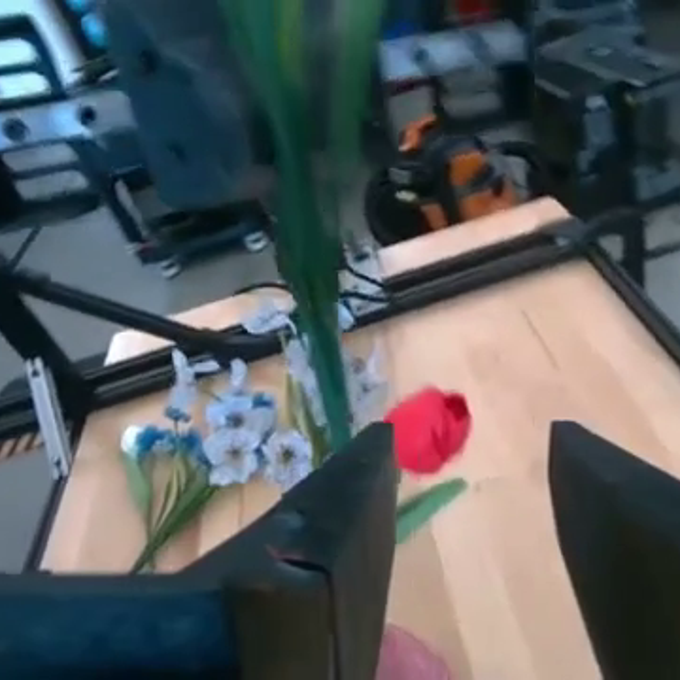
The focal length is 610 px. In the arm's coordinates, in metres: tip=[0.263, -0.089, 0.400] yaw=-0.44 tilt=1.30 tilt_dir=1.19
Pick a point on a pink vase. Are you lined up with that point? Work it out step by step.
Pink vase: at (399, 648)
Where the gripper would land, going straight down: below the picture
Offset right in the picture ≈ -0.089 m
Offset up in the picture ≈ 0.125 m
Picture right, in the arm's axes = (cos(yaw), sin(yaw)) = (cos(-0.44), sin(-0.44)) = (0.905, -0.426)
Picture up, in the arm's axes = (-sin(yaw), cos(yaw)) = (0.426, 0.905)
Move = offset right × picture right + offset up × picture up = -0.089 × (0.905, -0.426) + 0.125 × (0.426, 0.905) = (-0.027, 0.151) m
Goal = tip + move = (0.263, -0.089) + (-0.027, 0.151) = (0.236, 0.062) m
Length of the move = √((-0.027)² + 0.151²) = 0.153 m
Lined up (within 0.02 m)? 0.153 ≥ 0.02, so no
